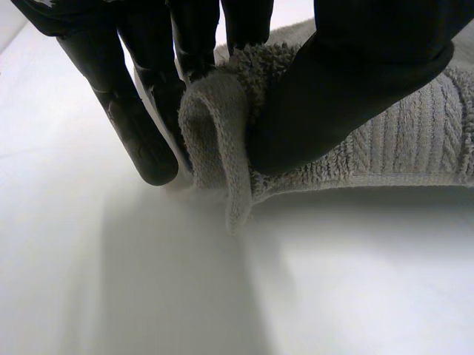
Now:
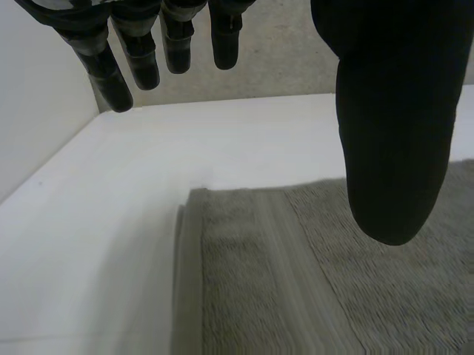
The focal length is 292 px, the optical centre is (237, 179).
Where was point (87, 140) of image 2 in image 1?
[31, 37]
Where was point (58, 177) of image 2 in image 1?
[16, 66]
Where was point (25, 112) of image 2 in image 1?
out of view
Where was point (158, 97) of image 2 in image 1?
out of view
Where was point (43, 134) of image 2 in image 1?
out of view
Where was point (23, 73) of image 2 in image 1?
out of view
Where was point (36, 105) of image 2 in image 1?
out of view
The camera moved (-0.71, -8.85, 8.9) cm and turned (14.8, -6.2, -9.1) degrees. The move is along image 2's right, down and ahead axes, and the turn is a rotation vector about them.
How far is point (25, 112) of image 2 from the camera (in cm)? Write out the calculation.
Same point in image 1: out of view, so can't triangulate
Estimated depth ≈ 39.8 cm
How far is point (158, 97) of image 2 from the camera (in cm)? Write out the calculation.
Same point in image 1: out of view, so can't triangulate
Estimated depth ≈ 64.8 cm
